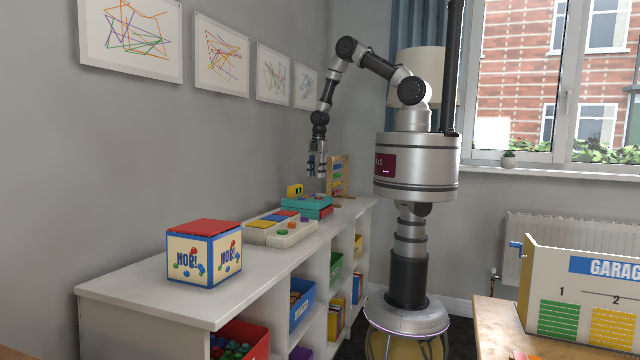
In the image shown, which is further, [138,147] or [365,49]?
[365,49]

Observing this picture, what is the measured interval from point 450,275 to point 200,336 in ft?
6.172

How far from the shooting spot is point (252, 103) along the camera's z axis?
5.180 feet

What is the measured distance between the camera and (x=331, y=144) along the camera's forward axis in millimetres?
2443

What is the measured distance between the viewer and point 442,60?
1.708m

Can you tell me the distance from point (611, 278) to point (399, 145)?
740 mm

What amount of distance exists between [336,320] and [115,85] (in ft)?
4.600

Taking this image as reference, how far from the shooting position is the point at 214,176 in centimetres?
136.5

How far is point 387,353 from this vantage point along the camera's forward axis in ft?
4.659

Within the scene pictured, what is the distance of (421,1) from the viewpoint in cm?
208.2

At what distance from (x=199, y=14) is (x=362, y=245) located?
1607mm

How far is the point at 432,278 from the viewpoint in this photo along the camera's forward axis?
2.295 m

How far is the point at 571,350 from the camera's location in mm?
1006

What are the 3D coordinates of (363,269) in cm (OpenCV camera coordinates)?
(28.1, 57.9, 228.9)

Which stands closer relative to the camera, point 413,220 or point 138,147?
point 138,147

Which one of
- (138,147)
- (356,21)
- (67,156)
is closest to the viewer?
(67,156)

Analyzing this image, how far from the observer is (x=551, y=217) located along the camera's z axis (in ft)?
6.367

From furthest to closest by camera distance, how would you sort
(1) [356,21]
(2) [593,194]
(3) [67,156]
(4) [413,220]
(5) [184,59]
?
(1) [356,21] > (2) [593,194] > (4) [413,220] > (5) [184,59] > (3) [67,156]

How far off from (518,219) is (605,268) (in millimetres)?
1053

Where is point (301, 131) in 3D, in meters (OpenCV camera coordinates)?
(-0.110, -0.289, 2.106)

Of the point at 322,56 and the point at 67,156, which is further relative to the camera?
the point at 322,56

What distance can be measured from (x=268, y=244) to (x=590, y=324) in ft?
3.236

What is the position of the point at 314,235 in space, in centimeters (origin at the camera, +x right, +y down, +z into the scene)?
(-2.1, 21.3, 136.1)
